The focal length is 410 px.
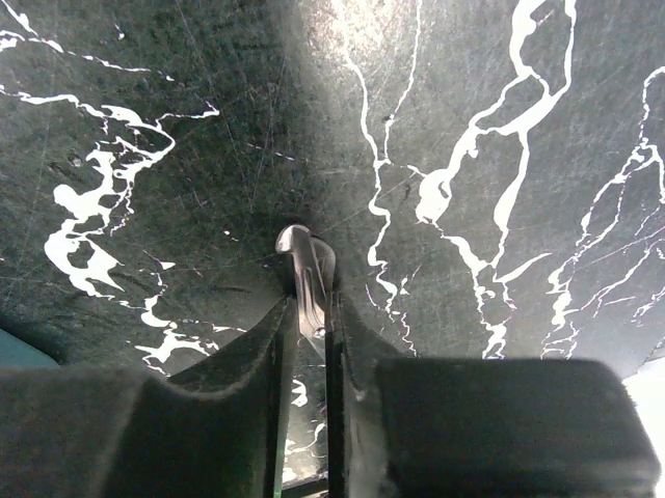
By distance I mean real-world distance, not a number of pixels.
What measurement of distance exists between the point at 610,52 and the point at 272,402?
119mm

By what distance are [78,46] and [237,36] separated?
0.031 m

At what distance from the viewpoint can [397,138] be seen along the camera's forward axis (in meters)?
0.110

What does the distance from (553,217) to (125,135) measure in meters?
0.140

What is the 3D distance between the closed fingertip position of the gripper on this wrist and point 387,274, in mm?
29

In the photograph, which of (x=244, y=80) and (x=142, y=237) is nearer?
(x=244, y=80)

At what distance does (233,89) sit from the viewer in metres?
0.091

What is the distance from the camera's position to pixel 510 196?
5.32 inches

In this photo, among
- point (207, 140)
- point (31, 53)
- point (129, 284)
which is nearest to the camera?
point (31, 53)

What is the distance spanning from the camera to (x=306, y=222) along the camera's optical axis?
0.408ft

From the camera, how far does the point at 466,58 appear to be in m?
0.098

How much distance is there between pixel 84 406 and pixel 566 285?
198 millimetres

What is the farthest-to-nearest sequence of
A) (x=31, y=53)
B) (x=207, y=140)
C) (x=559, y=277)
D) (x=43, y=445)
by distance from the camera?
(x=559, y=277) > (x=207, y=140) > (x=31, y=53) > (x=43, y=445)

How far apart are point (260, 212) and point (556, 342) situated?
19.4 cm

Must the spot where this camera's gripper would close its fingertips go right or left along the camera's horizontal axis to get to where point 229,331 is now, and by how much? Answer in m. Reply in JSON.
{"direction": "left", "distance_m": 0.032}

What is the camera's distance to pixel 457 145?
0.116 metres

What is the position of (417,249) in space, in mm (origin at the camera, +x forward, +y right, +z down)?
(145, 30, -1)

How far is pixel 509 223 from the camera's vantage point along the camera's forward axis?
14.5 cm

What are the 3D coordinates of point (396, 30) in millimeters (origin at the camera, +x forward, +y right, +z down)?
(90, 14, -49)

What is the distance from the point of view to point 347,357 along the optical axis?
0.084 m

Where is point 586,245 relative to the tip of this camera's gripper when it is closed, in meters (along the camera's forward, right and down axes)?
(0.016, 0.111, -0.020)

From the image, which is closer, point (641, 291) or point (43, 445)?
point (43, 445)

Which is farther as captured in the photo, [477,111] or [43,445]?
[477,111]

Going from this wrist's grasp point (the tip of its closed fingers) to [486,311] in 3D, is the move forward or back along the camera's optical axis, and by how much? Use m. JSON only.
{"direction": "forward", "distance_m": 0.037}

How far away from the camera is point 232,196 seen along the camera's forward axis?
0.368ft

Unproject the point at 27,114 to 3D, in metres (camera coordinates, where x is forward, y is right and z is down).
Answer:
(0.086, -0.065, -0.029)

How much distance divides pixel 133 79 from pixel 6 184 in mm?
42
